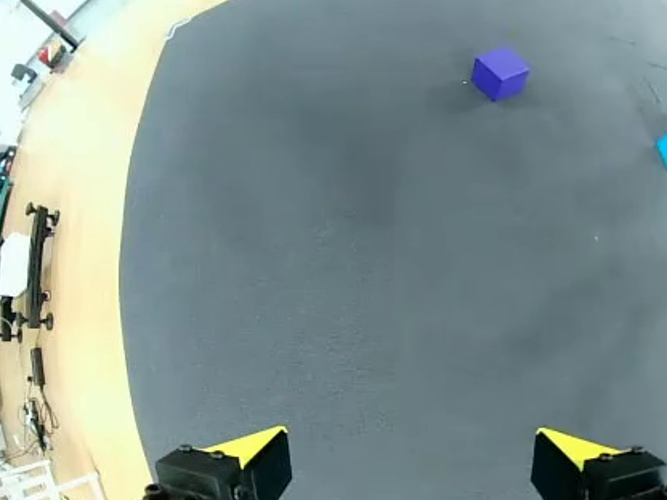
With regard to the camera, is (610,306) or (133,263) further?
(133,263)

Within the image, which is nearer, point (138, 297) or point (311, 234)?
point (311, 234)

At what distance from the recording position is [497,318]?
192 mm

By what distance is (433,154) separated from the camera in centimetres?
23.0

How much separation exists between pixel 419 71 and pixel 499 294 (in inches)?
7.66

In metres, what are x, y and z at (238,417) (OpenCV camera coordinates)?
(-0.076, 0.118, 0.221)

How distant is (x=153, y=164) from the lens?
30.4 centimetres

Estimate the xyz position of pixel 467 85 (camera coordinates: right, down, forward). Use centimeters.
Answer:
(9.9, -14.0, 23.9)

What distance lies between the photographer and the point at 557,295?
18.4cm

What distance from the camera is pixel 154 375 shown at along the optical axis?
249 millimetres

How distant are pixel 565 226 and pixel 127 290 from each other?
0.368 m

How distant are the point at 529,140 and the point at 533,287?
11.5 cm

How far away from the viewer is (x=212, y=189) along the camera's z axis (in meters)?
0.272

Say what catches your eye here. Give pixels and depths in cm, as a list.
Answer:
- purple cube [501, 76]: 20.3 cm

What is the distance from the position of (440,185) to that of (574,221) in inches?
3.95

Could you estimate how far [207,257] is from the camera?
0.844 ft

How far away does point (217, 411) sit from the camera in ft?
0.745
